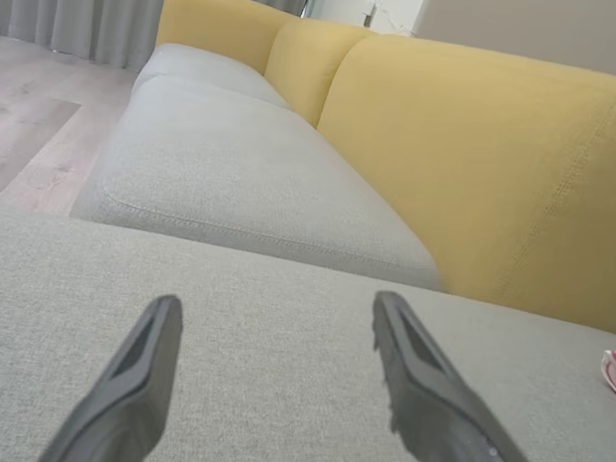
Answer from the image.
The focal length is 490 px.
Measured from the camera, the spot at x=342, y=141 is 146.4 cm away.
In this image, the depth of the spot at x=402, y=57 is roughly 126.0 cm.
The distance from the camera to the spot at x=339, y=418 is 30.0 cm.
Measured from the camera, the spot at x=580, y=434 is 37.3 cm away.
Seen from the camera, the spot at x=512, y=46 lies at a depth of 138.7 cm.
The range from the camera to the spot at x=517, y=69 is 88.4 cm.
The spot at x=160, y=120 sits 95.2 cm from the camera.
